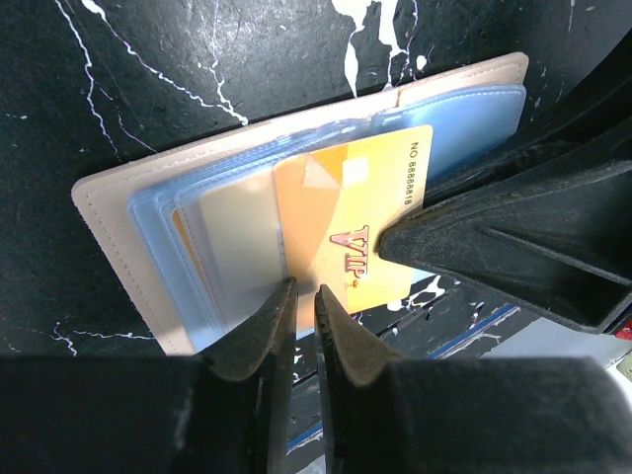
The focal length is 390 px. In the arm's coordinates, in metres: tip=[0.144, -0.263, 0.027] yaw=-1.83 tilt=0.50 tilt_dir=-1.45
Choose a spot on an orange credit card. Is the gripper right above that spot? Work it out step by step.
Orange credit card: at (341, 193)
Where the gripper would land: (302, 285)
Error right in the picture ≈ 0.014 m
Error up in the picture ≈ 0.039 m
Picture right, in the arm's axes = (cos(yaw), sin(yaw)) = (cos(-1.83), sin(-1.83)) = (-0.256, -0.967)
Picture up, in the arm's axes = (-sin(yaw), cos(yaw)) = (0.967, -0.256)
Move = error right · picture right + error up · picture up = 0.014 · (-0.256, -0.967) + 0.039 · (0.967, -0.256) = (0.034, -0.024) m
Target = tip + move = (0.144, -0.263) + (0.034, -0.024) = (0.178, -0.287) m
Length of the move = √(0.034² + (-0.024)²) = 0.042 m
Lined up (within 0.02 m)? 0.042 ≥ 0.02, so no
